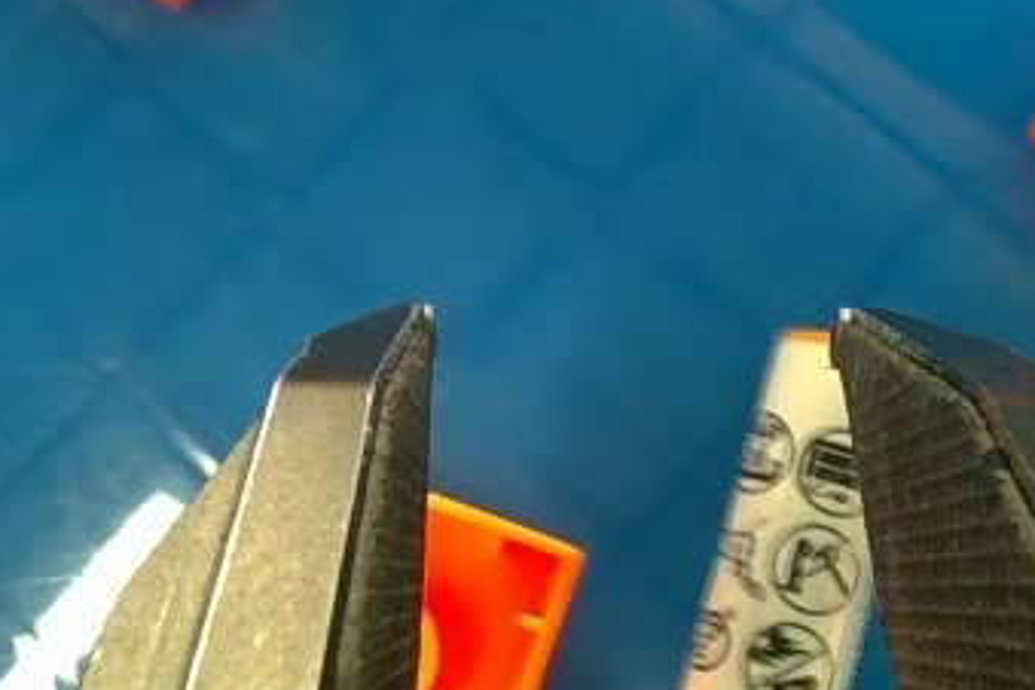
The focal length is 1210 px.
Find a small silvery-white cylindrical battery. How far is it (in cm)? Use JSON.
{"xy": [780, 602], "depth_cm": 11.1}
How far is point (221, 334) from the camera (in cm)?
13.1
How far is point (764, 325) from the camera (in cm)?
12.4
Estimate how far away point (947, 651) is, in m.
0.079
